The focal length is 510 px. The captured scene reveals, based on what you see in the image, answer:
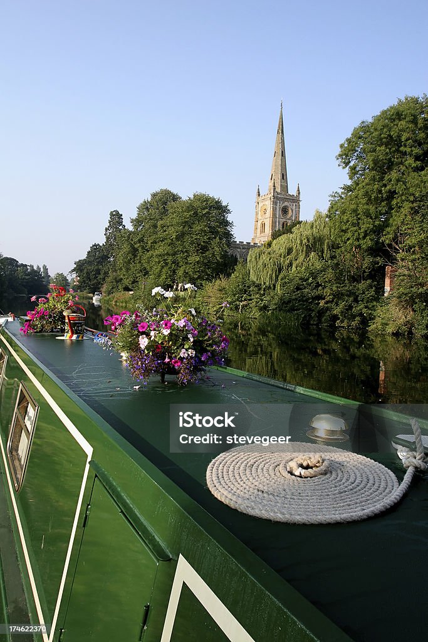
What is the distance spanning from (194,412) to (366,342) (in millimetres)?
17785

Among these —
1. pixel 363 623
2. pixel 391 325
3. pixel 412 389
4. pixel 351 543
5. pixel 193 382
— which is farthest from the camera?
pixel 391 325

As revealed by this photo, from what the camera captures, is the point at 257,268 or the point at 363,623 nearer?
the point at 363,623

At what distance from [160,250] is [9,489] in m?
35.2

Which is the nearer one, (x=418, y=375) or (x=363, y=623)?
(x=363, y=623)

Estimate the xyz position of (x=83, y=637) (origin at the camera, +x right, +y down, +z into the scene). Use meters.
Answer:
(-0.54, 1.30, 2.08)

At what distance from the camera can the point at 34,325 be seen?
27.6 ft

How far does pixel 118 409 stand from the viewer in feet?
12.2

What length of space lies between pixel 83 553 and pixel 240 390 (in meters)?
2.29

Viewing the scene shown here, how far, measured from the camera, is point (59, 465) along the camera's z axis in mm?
3098

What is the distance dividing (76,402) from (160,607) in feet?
5.49

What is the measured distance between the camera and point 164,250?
1519 inches

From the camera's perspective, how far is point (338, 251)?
2630cm

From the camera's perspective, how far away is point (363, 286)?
2461 cm

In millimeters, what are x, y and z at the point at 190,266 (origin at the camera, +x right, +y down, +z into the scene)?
(-1687, -3989, 36812)

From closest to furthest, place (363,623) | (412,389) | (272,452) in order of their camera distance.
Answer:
1. (363,623)
2. (272,452)
3. (412,389)

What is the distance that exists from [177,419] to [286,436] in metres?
0.75

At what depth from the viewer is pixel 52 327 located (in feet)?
28.5

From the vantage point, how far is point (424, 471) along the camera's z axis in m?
2.32

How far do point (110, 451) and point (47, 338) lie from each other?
6.05 m

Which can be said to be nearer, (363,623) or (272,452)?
(363,623)

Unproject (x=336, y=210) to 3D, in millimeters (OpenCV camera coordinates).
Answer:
(6018, -5447, 24922)

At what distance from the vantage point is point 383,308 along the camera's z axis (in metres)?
22.8
